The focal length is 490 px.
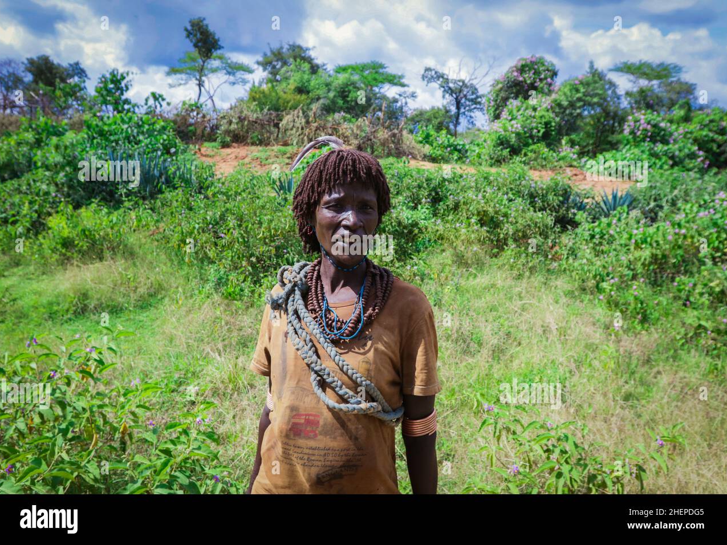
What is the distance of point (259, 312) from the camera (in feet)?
14.3

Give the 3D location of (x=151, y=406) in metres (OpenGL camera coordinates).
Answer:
(-1.38, -0.88, -3.19)

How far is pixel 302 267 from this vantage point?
165 cm

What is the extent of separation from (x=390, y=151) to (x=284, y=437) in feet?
29.6

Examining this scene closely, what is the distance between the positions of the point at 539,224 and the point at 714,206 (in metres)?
1.79

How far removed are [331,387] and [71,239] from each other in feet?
17.5

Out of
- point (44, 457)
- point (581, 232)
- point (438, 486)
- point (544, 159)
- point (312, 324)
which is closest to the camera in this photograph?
point (312, 324)

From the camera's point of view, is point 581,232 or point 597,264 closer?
point 597,264

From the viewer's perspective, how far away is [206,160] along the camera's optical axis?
9632 millimetres

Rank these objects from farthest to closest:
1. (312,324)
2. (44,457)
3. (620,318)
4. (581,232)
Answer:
1. (581,232)
2. (620,318)
3. (44,457)
4. (312,324)

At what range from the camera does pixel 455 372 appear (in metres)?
3.62

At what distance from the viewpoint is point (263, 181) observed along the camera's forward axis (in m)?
7.16

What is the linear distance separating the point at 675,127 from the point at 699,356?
8.29m

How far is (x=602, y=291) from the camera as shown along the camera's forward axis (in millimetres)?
4941

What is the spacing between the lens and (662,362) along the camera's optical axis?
3.90 m

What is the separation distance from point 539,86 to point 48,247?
488 inches

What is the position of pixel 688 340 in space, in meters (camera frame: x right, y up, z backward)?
(2.81, -0.58, -4.24)

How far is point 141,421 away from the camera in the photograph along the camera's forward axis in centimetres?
296

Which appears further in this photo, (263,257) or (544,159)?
(544,159)

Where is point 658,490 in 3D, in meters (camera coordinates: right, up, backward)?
(1.59, -1.18, -2.65)

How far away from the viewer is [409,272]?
5.02 m

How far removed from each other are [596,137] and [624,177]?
332 centimetres

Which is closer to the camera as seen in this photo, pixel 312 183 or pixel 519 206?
pixel 312 183
